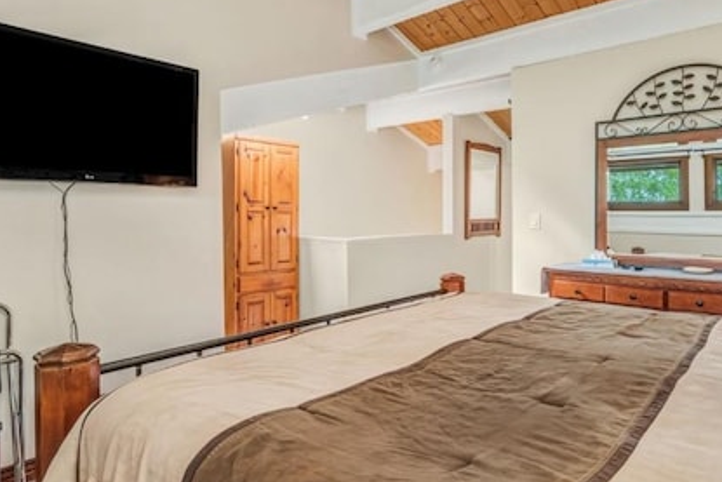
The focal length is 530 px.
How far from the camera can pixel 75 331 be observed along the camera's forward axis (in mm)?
2773

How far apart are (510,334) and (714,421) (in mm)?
808

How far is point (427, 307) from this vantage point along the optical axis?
7.85 ft

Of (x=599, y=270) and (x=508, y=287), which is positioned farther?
(x=508, y=287)

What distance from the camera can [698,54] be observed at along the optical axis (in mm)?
3295

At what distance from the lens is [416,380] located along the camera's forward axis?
4.78 ft

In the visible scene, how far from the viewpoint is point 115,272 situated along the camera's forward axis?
2901 millimetres

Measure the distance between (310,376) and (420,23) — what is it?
3676 millimetres

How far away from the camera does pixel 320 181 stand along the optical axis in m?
5.99

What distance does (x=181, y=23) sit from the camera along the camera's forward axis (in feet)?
10.1

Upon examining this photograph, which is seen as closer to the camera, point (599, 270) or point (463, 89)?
point (599, 270)

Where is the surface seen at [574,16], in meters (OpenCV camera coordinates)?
(1.63, -1.70, 3.80)

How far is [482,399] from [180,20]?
278cm

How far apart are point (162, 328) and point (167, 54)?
5.11ft

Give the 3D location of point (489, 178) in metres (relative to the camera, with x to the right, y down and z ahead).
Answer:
(1.60, -0.78, 6.35)

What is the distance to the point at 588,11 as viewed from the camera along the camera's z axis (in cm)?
372

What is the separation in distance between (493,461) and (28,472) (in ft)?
8.23

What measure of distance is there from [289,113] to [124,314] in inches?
67.4

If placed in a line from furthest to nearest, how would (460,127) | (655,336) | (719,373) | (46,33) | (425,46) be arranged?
(460,127) → (425,46) → (46,33) → (655,336) → (719,373)

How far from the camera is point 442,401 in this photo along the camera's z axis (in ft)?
4.30

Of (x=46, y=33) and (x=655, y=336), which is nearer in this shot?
(x=655, y=336)

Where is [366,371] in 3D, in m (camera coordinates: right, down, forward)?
(0.02, 0.37, 1.54)

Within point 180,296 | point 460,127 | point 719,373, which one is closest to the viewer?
point 719,373
